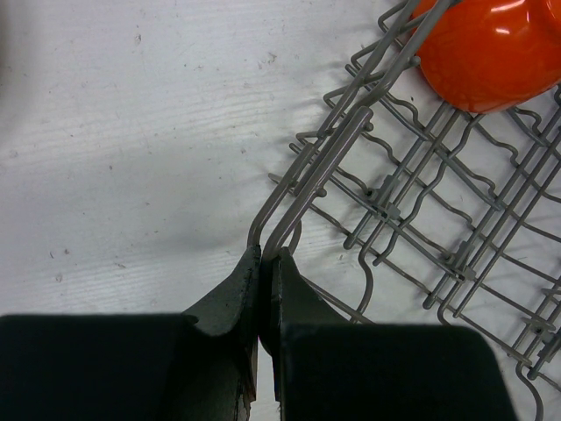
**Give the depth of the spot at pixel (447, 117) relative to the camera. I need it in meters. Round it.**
The spot at pixel (447, 117) sits about 0.23 meters away.

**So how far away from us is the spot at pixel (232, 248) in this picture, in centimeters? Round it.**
About 22 centimeters.

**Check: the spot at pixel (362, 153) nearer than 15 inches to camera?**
yes

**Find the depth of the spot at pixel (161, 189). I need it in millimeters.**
200 millimeters or so.

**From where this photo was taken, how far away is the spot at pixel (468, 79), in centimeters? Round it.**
Maybe 19 centimeters.

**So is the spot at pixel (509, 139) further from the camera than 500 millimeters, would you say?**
no

